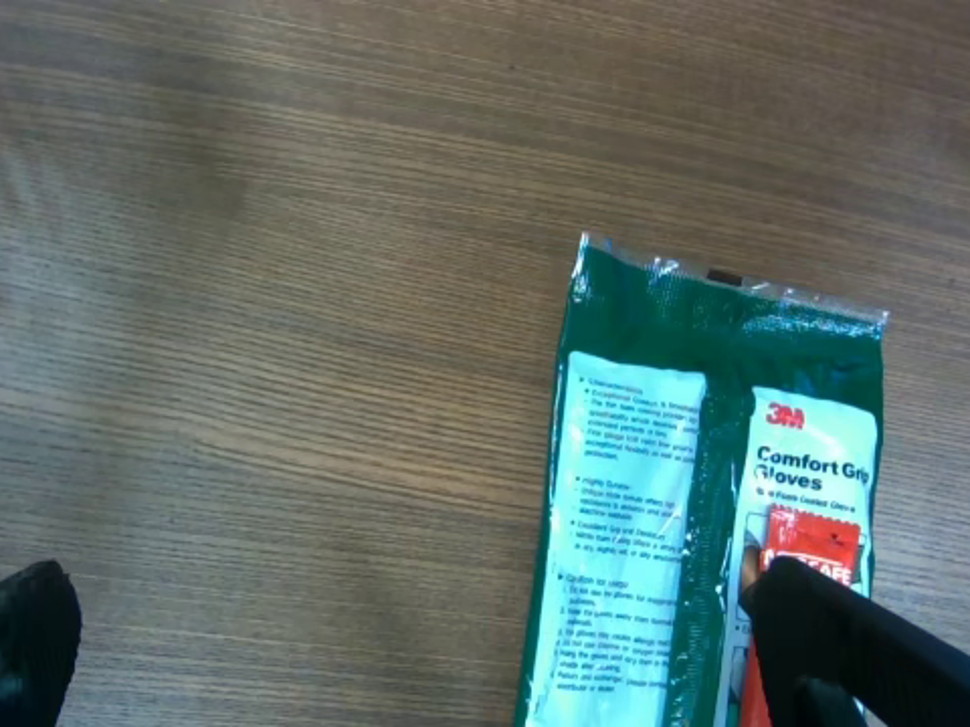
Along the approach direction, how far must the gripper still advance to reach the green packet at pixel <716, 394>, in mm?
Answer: 141
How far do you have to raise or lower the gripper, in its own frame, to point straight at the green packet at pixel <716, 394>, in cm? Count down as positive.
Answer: 4.4
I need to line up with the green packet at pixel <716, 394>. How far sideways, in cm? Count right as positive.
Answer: 10.9
